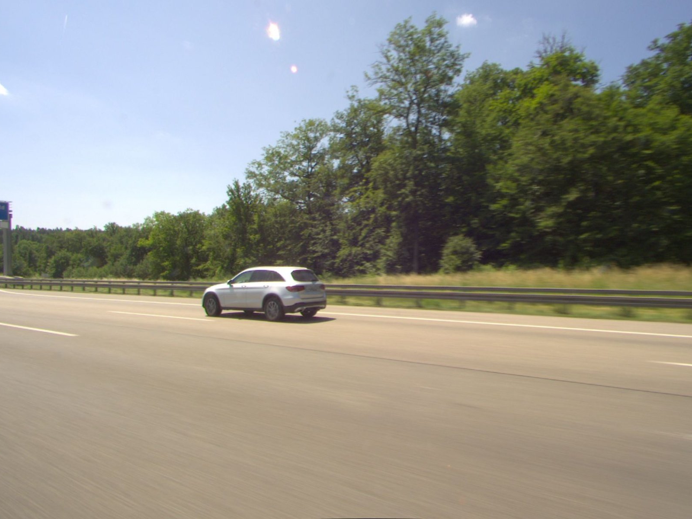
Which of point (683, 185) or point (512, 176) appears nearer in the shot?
point (683, 185)

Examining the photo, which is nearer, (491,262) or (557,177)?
(557,177)

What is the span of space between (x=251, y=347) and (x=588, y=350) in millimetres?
6776

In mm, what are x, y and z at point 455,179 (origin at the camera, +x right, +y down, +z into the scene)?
(10256, -7180, 39224)

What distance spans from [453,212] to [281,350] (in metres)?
32.5

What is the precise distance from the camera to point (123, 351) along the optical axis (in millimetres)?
8375

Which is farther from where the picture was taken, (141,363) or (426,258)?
(426,258)

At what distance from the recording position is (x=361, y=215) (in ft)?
173

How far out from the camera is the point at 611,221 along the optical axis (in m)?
34.8

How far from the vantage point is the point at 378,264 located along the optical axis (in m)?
45.9

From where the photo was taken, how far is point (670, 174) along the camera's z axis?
2809 centimetres

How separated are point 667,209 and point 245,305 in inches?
1146

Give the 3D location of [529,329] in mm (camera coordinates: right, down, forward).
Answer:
(5007, 1843, 11290)

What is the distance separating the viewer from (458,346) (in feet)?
28.3

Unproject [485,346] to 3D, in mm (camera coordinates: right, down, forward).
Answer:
(2921, 1748, 8736)

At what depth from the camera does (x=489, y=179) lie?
33165 mm

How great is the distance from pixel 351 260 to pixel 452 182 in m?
14.1

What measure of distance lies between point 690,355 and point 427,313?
9135mm

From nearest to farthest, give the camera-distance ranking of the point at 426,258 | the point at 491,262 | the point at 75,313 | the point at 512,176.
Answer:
the point at 75,313
the point at 512,176
the point at 491,262
the point at 426,258

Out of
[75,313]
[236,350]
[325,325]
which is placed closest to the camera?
[236,350]

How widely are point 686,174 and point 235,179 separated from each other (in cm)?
6356

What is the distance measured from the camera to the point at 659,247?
2679 centimetres

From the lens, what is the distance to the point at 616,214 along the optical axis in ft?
93.4
